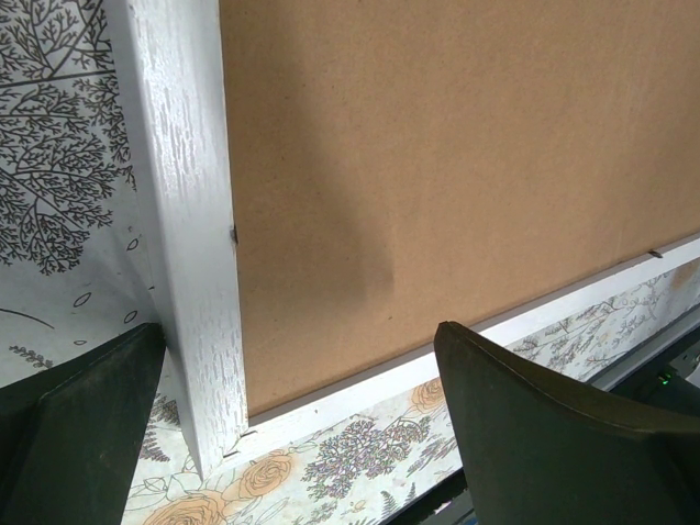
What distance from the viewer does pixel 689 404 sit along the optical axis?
428mm

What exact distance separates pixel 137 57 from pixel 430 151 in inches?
3.51

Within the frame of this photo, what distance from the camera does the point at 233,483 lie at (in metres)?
0.203

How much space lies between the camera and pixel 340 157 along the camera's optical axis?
0.134m

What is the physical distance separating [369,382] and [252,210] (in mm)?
89

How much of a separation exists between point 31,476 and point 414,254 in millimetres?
127

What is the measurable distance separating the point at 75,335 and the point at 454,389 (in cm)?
11.0

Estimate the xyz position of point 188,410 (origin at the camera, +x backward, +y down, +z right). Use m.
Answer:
(-0.142, 0.046, -0.050)

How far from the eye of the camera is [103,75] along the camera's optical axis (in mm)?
106

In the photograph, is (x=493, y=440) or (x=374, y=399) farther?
(x=374, y=399)

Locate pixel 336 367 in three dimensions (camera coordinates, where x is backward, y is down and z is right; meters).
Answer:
(-0.174, 0.039, -0.005)

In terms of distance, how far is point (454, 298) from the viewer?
0.193 m

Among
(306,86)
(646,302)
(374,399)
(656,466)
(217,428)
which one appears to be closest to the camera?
(656,466)

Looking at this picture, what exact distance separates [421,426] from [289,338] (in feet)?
0.497

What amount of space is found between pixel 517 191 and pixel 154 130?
0.438 feet

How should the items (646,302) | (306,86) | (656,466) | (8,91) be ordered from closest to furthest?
1. (656,466)
2. (8,91)
3. (306,86)
4. (646,302)

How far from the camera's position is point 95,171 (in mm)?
114

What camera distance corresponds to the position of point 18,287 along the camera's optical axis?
0.380 ft

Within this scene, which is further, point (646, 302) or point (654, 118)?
point (646, 302)

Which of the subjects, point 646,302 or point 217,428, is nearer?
point 217,428

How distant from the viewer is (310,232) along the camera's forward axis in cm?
14.0

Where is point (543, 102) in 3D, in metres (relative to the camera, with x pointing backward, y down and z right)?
(-0.168, -0.055, 0.066)

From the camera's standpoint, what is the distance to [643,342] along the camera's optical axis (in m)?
0.429
